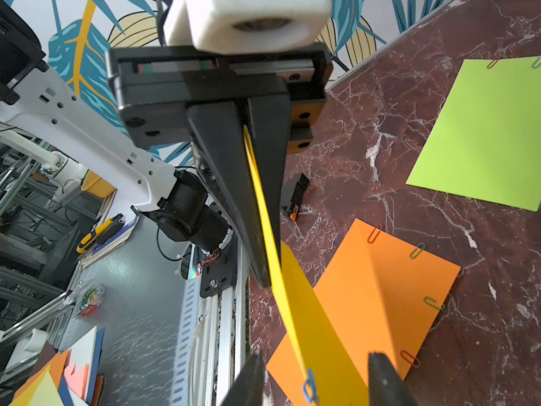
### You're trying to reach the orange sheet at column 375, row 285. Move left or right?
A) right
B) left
A) right

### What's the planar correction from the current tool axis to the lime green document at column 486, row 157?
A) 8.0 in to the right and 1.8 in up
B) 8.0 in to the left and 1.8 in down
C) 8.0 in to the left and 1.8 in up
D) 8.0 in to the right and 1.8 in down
D) 8.0 in to the right and 1.8 in down

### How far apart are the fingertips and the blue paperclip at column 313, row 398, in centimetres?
1.2 cm.

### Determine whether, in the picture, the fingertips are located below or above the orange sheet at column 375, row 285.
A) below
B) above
A) below

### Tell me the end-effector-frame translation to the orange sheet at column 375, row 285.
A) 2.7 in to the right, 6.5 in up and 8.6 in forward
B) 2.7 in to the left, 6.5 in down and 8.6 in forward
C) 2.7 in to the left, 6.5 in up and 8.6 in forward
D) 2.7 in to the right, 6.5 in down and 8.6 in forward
D) 2.7 in to the right, 6.5 in down and 8.6 in forward

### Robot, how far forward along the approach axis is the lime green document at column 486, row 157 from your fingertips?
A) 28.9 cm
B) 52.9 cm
A) 28.9 cm

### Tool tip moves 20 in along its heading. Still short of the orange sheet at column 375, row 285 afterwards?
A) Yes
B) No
B) No

